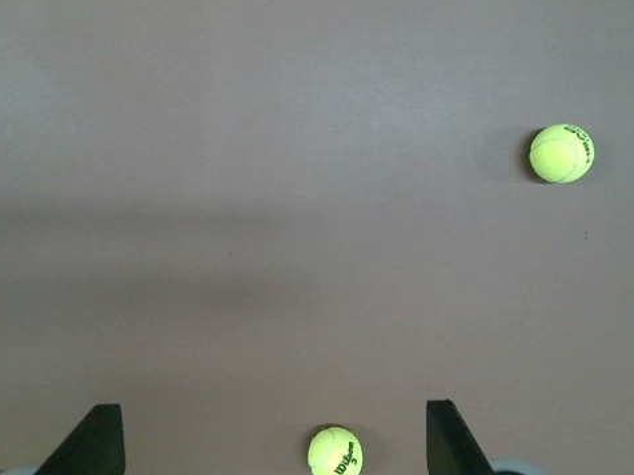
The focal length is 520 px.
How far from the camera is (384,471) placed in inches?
26.95

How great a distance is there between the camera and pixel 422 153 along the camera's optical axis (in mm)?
610

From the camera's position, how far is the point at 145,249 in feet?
2.059

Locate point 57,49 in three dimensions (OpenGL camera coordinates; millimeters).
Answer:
(-301, 218, -584)

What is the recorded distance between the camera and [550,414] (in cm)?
67.1

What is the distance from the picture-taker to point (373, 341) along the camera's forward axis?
65.1cm

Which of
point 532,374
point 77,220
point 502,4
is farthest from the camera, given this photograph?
point 532,374

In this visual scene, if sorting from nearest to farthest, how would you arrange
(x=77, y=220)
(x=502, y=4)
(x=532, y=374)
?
(x=502, y=4) → (x=77, y=220) → (x=532, y=374)

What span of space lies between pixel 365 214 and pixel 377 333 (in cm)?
15.0

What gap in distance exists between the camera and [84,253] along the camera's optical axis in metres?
0.628

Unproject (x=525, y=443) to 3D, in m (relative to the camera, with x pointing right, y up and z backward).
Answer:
(0.271, -0.268, -0.678)

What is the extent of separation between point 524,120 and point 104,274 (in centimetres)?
53.9

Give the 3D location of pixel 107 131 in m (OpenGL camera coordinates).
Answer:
(-0.248, 0.126, -0.601)

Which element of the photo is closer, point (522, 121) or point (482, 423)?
point (522, 121)

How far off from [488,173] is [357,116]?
0.170 m

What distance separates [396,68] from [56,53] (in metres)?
0.395

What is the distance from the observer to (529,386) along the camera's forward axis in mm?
664

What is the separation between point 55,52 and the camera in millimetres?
584

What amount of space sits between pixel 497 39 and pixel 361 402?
0.472 m

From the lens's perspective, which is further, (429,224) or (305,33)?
(429,224)

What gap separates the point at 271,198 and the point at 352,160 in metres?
0.107

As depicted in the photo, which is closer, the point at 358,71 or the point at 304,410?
the point at 358,71

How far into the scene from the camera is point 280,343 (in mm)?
651
